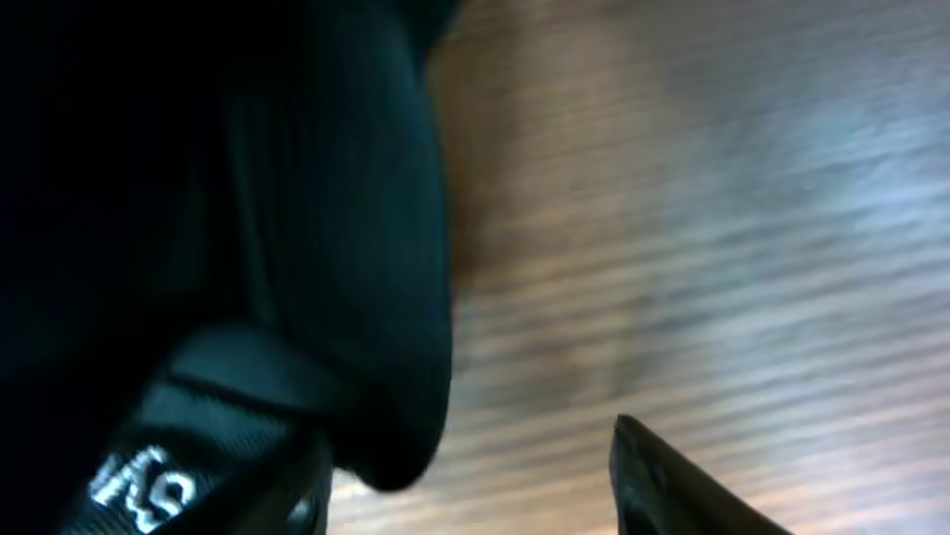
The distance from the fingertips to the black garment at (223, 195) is 62 mm.
